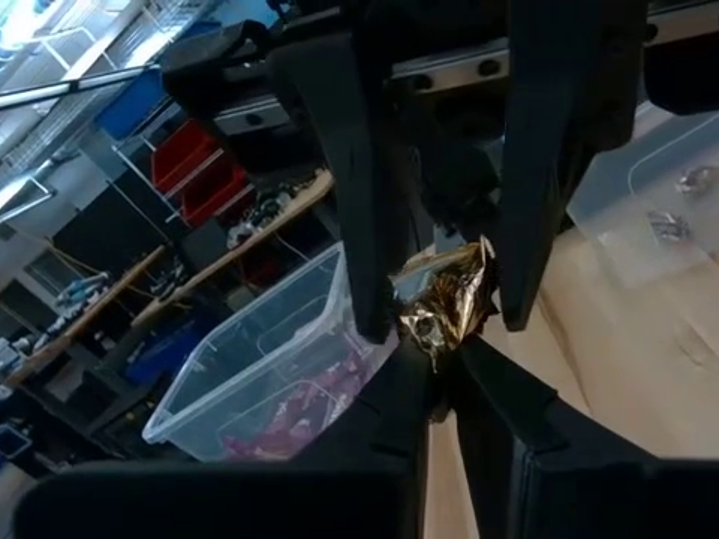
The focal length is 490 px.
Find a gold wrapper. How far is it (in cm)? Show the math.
Position in the image: (447, 312)
Endpoints: (402, 324), (490, 295)
Size in pixels = sqrt((490 - 402)**2 + (324 - 295)**2) = 93 px
Real size ~ 2.1 cm
Distance = focal length * real size / size in pixels = 490 * 2.1 / 93 = 11.1 cm
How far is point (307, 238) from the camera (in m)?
2.941
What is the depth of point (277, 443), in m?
0.494
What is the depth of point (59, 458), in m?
3.415
